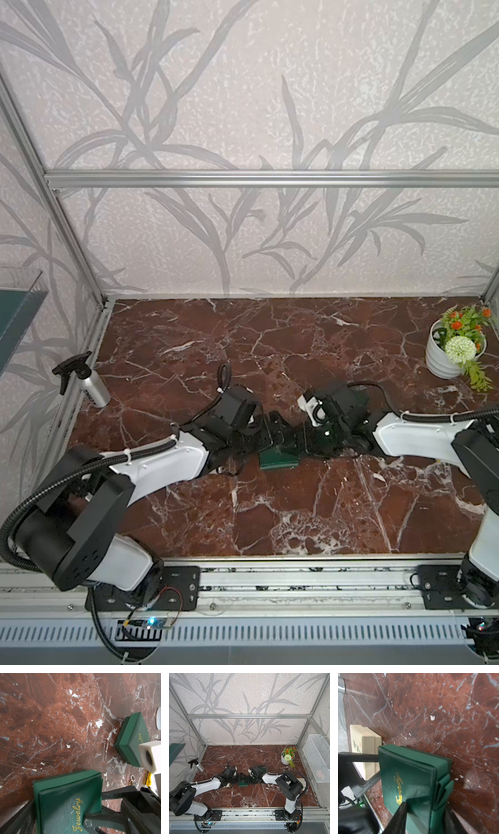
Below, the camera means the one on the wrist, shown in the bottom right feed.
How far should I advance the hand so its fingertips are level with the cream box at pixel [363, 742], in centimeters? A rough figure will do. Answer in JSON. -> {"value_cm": 9}
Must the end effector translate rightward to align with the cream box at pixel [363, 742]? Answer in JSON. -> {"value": false}
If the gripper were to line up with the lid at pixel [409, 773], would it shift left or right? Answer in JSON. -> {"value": "left"}
